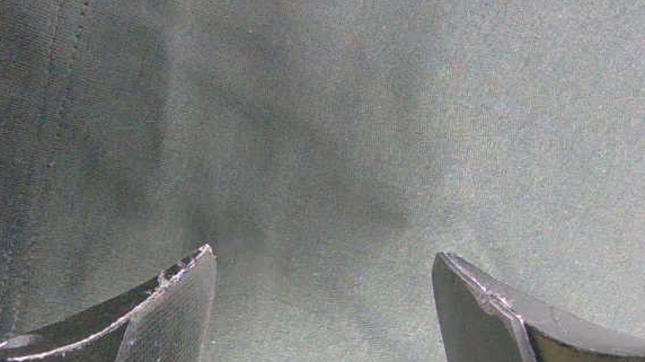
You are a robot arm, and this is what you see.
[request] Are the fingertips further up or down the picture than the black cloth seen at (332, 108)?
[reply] down
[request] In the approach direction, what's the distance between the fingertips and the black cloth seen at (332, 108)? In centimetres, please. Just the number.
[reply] 4.0
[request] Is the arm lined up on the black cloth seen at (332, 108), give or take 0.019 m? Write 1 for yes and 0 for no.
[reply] 0
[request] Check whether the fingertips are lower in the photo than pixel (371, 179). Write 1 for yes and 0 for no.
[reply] 1
